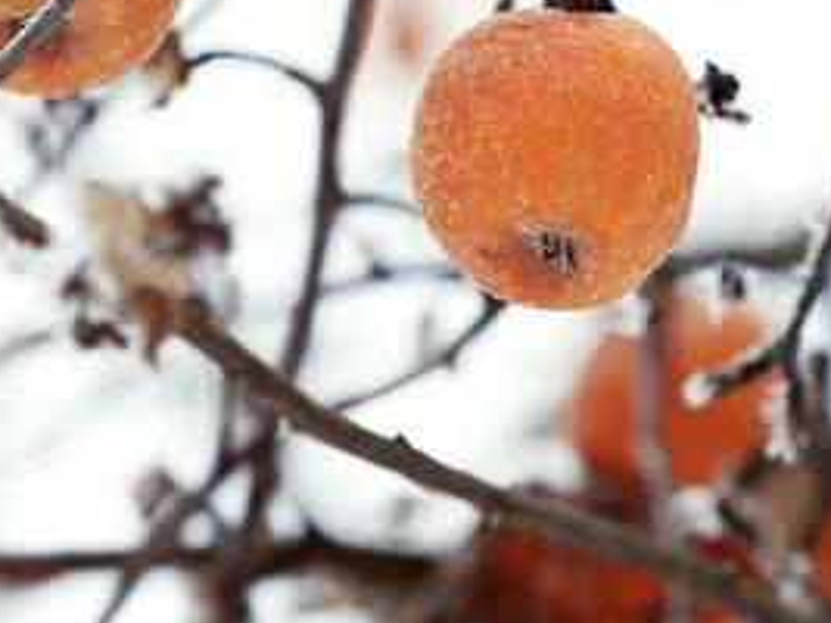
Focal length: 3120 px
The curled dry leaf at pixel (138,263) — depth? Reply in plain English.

It's roughly 41.9 centimetres from the lens.

